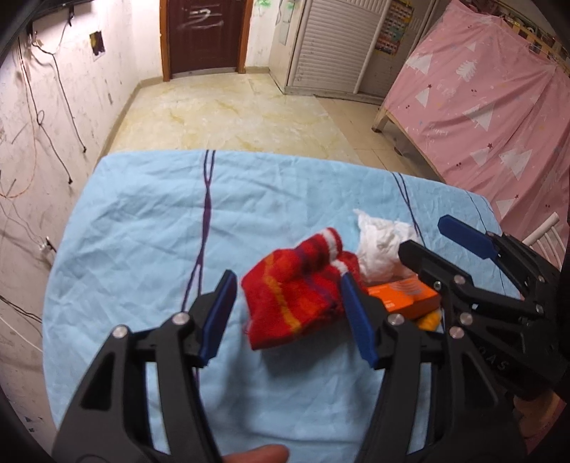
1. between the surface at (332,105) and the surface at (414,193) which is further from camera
the surface at (332,105)
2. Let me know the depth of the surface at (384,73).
~5.8 feet
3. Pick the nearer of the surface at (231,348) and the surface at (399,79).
the surface at (231,348)
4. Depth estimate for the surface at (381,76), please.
~5.9 feet
